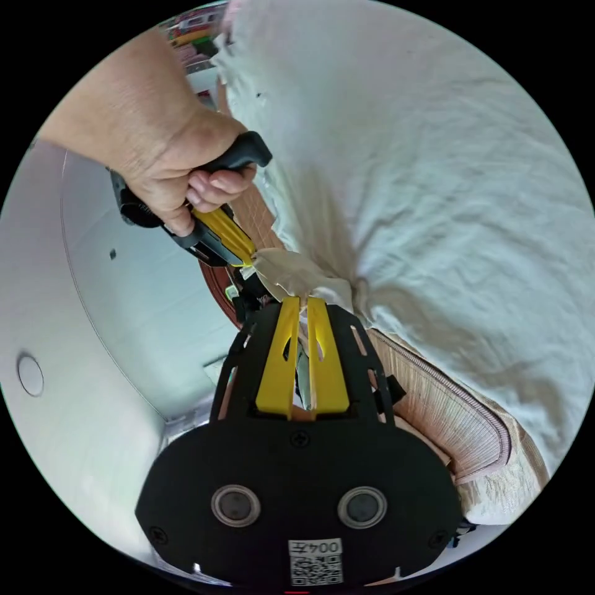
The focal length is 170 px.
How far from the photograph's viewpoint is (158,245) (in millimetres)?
1853

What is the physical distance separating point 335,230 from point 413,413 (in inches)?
14.53

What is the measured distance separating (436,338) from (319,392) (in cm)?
15.0

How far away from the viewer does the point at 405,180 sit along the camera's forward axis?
0.357 feet

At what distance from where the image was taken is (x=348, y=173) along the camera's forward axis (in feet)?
0.539

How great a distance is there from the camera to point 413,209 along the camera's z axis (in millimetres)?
119

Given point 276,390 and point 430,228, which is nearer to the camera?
point 276,390

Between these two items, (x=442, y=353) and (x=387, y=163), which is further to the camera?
(x=442, y=353)

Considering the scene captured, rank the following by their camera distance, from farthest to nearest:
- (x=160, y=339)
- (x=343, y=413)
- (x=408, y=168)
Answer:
1. (x=160, y=339)
2. (x=408, y=168)
3. (x=343, y=413)

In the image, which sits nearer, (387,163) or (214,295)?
(387,163)

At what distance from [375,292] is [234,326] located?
2534 mm

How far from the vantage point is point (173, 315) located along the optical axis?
215.5cm

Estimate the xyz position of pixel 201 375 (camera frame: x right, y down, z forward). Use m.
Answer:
(-1.669, 1.207, 2.525)

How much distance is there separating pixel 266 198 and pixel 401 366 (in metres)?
0.533

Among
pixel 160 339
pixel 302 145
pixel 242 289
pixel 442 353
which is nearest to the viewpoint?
pixel 442 353

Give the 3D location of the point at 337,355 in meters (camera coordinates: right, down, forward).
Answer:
(0.018, 0.025, 0.082)

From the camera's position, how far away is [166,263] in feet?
6.418

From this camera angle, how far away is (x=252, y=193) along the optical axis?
639 millimetres

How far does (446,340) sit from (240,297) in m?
1.871

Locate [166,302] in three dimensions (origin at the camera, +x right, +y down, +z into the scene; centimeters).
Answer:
(-193.5, -0.9, 208.2)

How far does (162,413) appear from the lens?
8.037 ft

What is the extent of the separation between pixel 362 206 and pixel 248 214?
3.329 feet

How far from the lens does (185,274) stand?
6.831 ft
